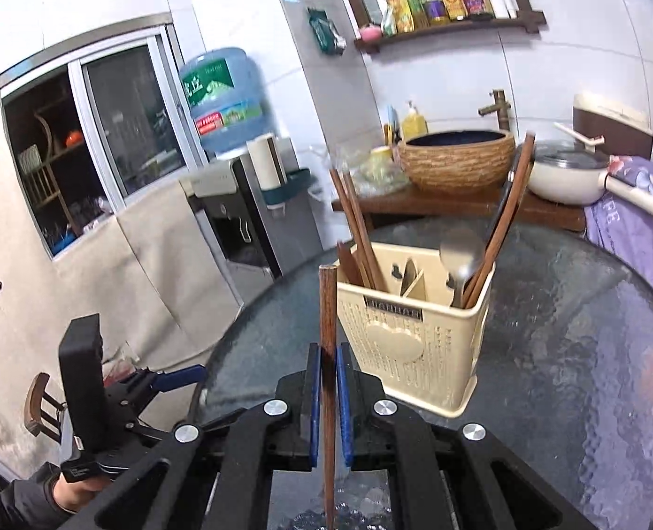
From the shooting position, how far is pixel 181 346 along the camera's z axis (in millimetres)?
1107

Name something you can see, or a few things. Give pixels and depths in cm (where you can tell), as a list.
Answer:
- single brown chopstick [327, 349]: 11.8 cm
- beige perforated utensil holder [415, 329]: 21.5 cm
- metal spoon [460, 260]: 20.3 cm
- white pot [566, 171]
- round glass table [584, 349]

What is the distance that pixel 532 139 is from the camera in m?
0.152

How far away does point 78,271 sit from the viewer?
750 mm

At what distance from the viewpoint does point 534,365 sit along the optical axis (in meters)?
0.264

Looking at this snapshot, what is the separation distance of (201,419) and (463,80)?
125.7cm

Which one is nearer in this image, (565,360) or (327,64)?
(565,360)

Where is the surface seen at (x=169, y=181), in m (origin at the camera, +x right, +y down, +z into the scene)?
(-0.636, -0.344, 1.019)

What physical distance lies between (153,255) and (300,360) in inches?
34.79

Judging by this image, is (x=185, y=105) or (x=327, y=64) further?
(x=185, y=105)

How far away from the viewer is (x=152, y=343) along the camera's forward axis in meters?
1.003

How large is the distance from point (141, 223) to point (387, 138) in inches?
41.33

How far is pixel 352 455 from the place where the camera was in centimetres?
6.3

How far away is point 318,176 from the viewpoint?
3.387 feet

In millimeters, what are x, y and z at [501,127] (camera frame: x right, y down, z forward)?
(615, -491, 799)

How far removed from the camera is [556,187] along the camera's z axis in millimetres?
512

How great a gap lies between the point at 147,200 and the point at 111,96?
0.505m
